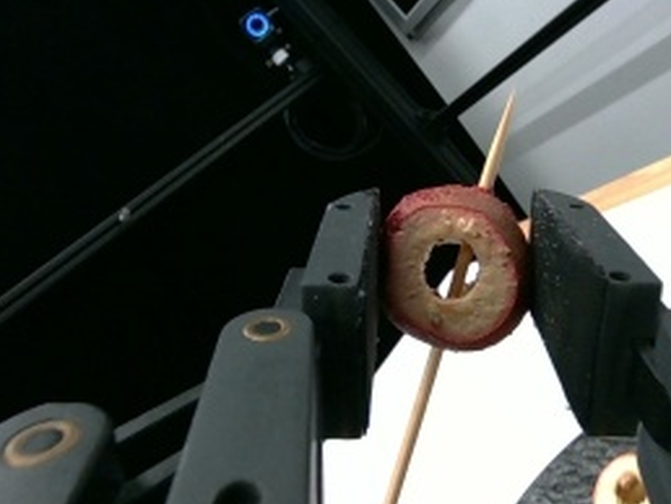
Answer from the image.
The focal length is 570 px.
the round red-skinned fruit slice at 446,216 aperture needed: 0.03 meters
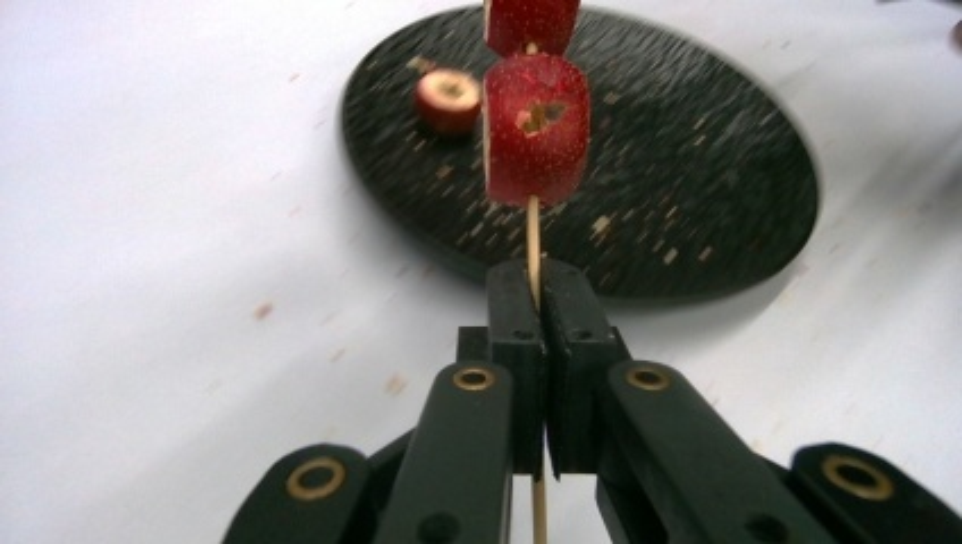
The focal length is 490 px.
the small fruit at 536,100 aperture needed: 0.02 meters
